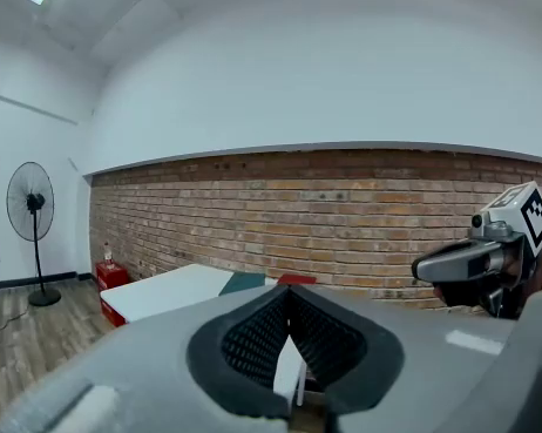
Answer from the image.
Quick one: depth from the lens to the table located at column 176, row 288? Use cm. It's 75.2 centimetres away.
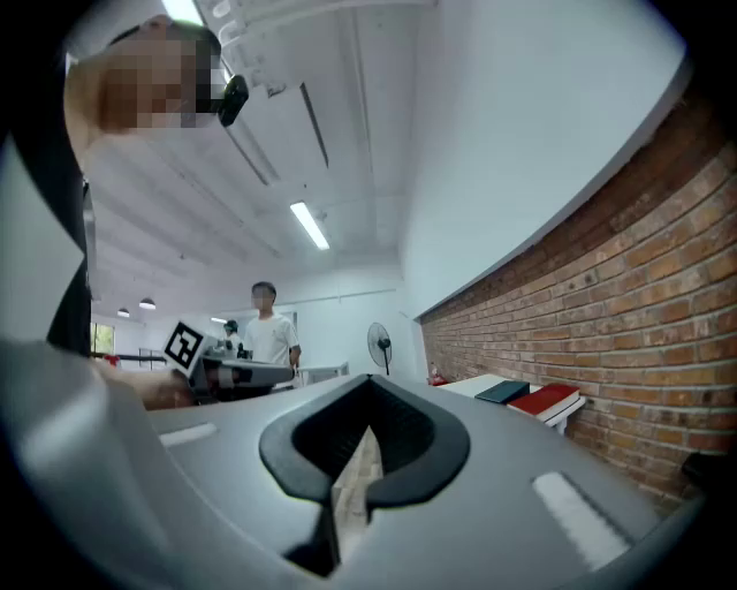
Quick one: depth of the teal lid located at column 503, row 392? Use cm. It's 60.1 centimetres away.
